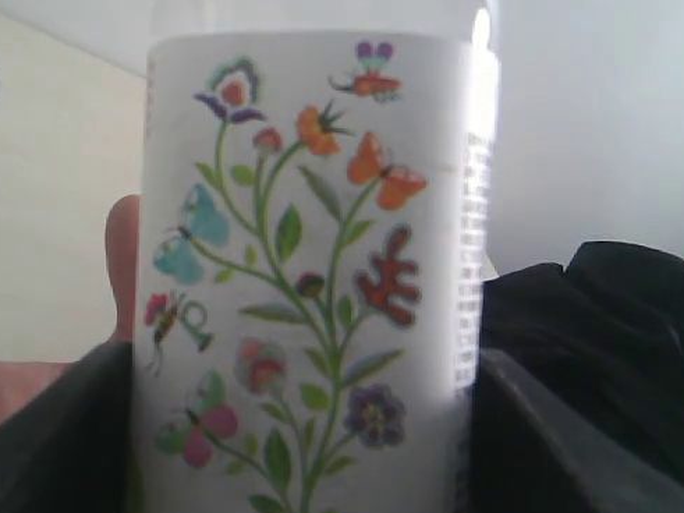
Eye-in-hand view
> Point (463,332) closer than 8cm to the lens? Yes or no?
No
> Range to the white flower-print label at (315,300)? A rough figure will do.
Around 9cm
> How far into the scene is point (429,80), counting from the camera? A rough figure will do.
Around 9cm
> Measured from the camera, is point (626,269) farther than point (45,233)? Yes or no?
Yes
